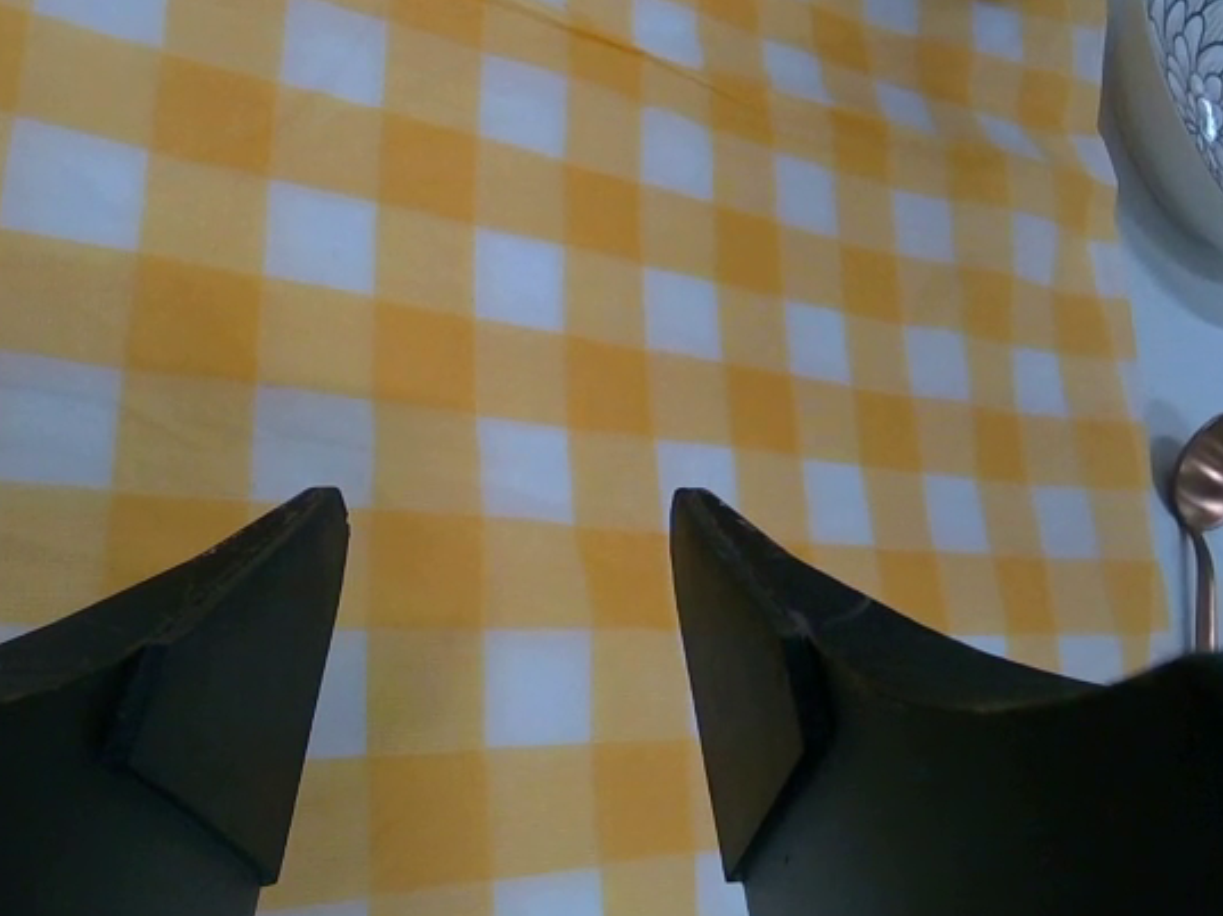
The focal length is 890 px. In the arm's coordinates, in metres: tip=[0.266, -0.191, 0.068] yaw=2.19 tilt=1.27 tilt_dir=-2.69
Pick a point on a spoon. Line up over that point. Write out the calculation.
Spoon: at (1215, 477)
Going straight down, the gripper lands at: (408, 560)
Gap right in the picture ~ 0.348 m
Gap up in the picture ~ 0.059 m
Picture right, in the arm's axes = (cos(yaw), sin(yaw)) = (cos(2.19), sin(2.19)) = (-0.580, 0.814)
Picture up, in the arm's axes = (-sin(yaw), cos(yaw)) = (-0.814, -0.580)
Move = gap right * picture right + gap up * picture up = 0.348 * (-0.580, 0.814) + 0.059 * (-0.814, -0.580) = (-0.250, 0.249) m
Target = tip + move = (0.266, -0.191) + (-0.250, 0.249) = (0.016, 0.058) m
Distance to move = sqrt((-0.250)**2 + 0.249**2) = 0.353 m
Lined up to begin with (within 0.02 m)? 0.353 >= 0.02, so no
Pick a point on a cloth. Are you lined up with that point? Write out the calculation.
Cloth: at (506, 194)
Going straight down, the gripper lands at: (408, 560)
Gap right in the picture ~ 0.021 m
Gap up in the picture ~ 0.097 m
Picture right, in the arm's axes = (cos(yaw), sin(yaw)) = (cos(2.19), sin(2.19)) = (-0.580, 0.814)
Picture up, in the arm's axes = (-sin(yaw), cos(yaw)) = (-0.814, -0.580)
Move = gap right * picture right + gap up * picture up = 0.021 * (-0.580, 0.814) + 0.097 * (-0.814, -0.580) = (-0.091, -0.039) m
Target = tip + move = (0.266, -0.191) + (-0.091, -0.039) = (0.175, -0.230) m
Distance to move = sqrt((-0.091)**2 + (-0.039)**2) = 0.099 m
Lined up (within 0.02 m)? 0.099 >= 0.02, so no
